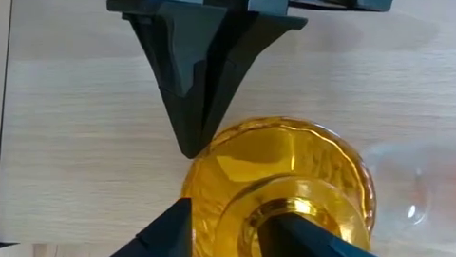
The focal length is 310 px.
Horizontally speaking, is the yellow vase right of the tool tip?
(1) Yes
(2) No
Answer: (1)
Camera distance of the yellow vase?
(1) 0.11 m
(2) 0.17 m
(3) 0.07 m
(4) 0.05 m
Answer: (1)
